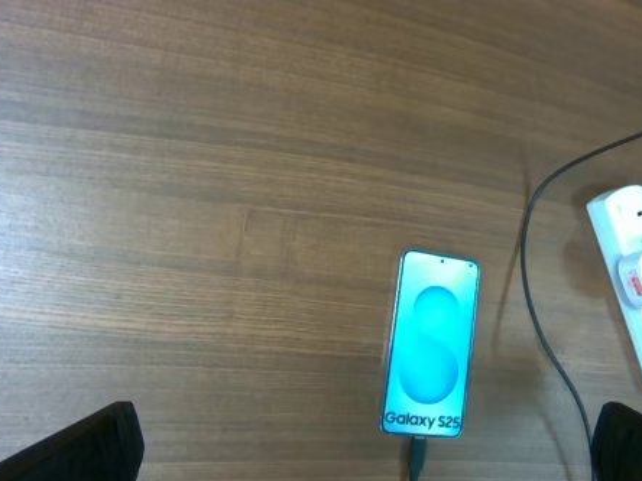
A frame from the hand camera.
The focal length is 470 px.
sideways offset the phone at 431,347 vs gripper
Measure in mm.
47mm right or so.
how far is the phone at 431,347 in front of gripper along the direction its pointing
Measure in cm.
Still 24.0cm.
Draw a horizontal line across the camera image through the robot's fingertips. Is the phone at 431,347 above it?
Yes.
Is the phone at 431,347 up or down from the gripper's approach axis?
The gripper should go down.
